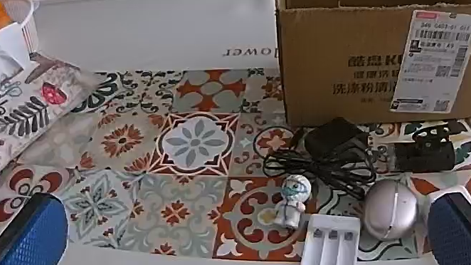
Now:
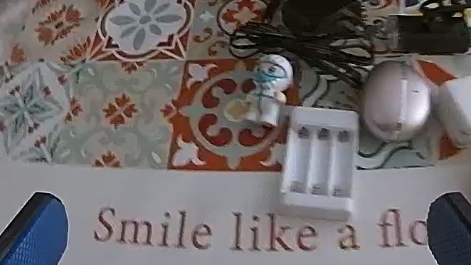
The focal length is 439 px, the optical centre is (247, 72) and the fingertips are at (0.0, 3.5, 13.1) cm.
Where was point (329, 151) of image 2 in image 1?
[337, 247]
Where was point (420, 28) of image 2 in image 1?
[412, 152]
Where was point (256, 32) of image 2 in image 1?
[284, 157]
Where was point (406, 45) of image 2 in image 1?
[401, 166]
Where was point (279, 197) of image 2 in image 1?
out of view
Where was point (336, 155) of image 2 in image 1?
[343, 250]
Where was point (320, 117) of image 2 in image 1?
[331, 221]
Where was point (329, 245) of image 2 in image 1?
out of view
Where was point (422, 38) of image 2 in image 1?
[414, 160]
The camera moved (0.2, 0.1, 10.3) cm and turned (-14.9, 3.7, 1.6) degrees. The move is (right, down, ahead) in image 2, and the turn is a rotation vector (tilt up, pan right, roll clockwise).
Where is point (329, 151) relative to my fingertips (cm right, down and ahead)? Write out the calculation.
In image 1: (337, 247)
Lens distortion: too large to triangulate
Depth by eye ~ 29.0 cm
Right of the camera ~ 5.6 cm
Down from the camera ~ 5.3 cm
From the fingertips = (right, down, depth) - fingertips = (5.6, 5.3, 29.0) - (0.0, 3.5, 13.1) = (5.6, 1.8, 15.9) cm
Between the fingers? no
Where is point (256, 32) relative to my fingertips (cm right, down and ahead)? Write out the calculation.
In image 1: (284, 157)
Lens distortion: small
Without the rotation = (284, 157) rotated by (14.9, -3.7, -1.6) degrees = (256, 41)
Parallax in y = 41 - 32 = 9 px, too small to triangulate
Depth by eye ~ 33.5 cm
Right of the camera = (x - centre x) * depth / focal length = (256 - 247) * 33.5 / 439 = 0.7 cm
Down from the camera = (y - centre y) * depth / focal length = (32 - 72) * 33.5 / 439 = -3.1 cm
From the fingertips = (right, down, depth) - fingertips = (0.7, -3.1, 33.5) - (0.0, 3.5, 13.1) = (0.7, -6.6, 20.4) cm
Between the fingers? no
